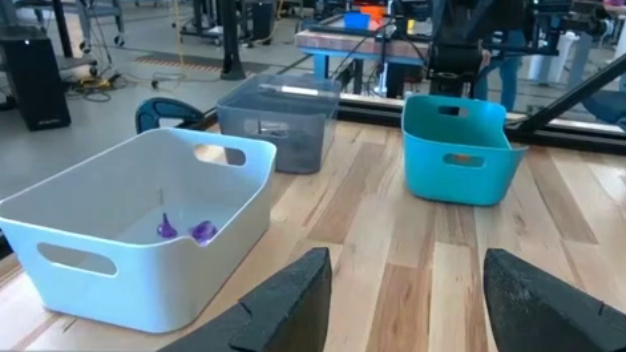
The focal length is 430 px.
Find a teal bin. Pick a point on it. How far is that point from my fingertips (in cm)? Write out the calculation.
Where the fingertips would meet: pixel (412, 271), depth ≈ 11.0 cm
Teal bin: pixel (463, 158), depth ≈ 49.1 cm
Ahead = object depth - fingertip depth = 49.1 - 11.0 = 38.1 cm
Right of the fingertips ≈ 9.3 cm
Down from the fingertips ≈ -6.2 cm
Total distance = √(ahead² + right² + down²) = √(38.1² + 9.3² + (-6.2)²) = 39.7 cm
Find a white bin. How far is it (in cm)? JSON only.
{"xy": [125, 278], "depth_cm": 28.0}
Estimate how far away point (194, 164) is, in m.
0.451
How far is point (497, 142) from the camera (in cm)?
61.7
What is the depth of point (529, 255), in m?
0.433
